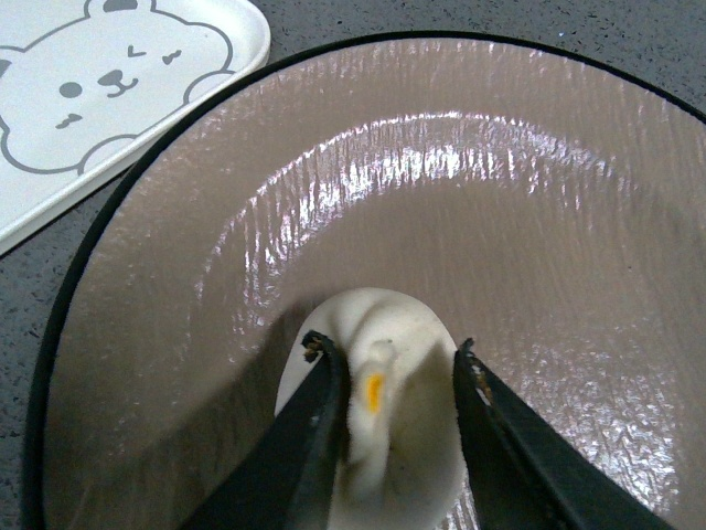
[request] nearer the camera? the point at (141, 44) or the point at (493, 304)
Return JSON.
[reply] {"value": "point at (493, 304)"}
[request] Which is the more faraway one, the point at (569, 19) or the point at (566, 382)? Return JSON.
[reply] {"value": "point at (569, 19)"}
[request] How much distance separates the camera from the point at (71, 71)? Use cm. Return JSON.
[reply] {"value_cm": 21.0}
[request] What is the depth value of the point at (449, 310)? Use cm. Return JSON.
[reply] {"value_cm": 13.9}
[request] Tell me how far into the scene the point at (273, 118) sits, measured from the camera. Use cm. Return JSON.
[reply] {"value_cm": 13.9}
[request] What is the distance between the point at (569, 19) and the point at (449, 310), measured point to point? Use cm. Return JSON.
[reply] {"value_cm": 20.0}
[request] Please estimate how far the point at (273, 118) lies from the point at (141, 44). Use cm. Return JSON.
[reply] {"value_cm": 13.4}
